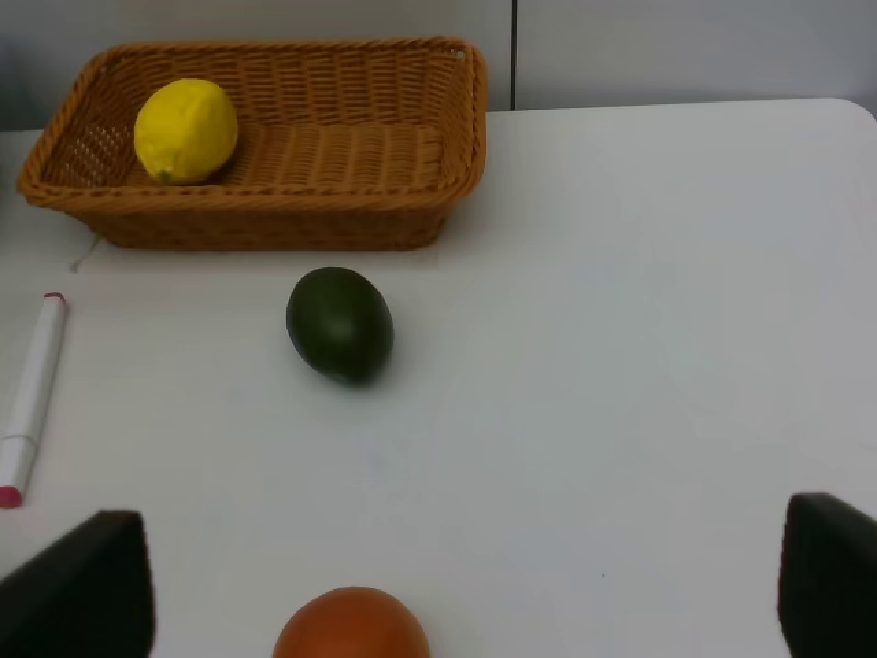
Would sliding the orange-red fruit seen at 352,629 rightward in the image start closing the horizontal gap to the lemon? No
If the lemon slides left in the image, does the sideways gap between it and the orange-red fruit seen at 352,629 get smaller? No
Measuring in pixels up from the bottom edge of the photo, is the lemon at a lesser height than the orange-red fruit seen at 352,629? No
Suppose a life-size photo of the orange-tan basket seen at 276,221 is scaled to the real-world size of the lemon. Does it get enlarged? No
